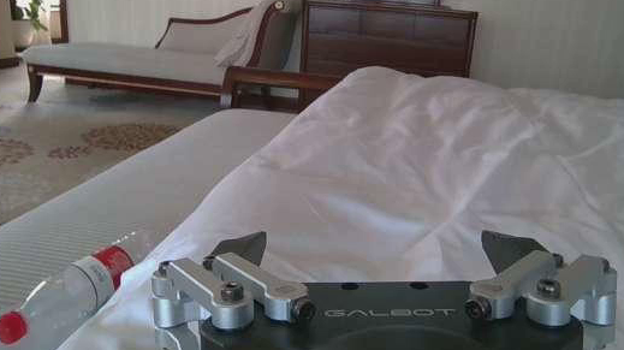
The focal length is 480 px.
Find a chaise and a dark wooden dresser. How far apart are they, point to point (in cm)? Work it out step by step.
Chaise: at (135, 71), depth ~ 312.2 cm
Dark wooden dresser: at (349, 35), depth ~ 318.3 cm
Difference across the image ~ 143.5 cm
Depth difference = 318.3 - 312.2 = 6.1 cm
Total distance = sqrt(difference across the image**2 + depth difference**2) = sqrt(143.5**2 + 6.1**2) = 143.6 cm
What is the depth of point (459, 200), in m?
0.617
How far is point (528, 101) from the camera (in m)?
1.375
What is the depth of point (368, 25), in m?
3.150
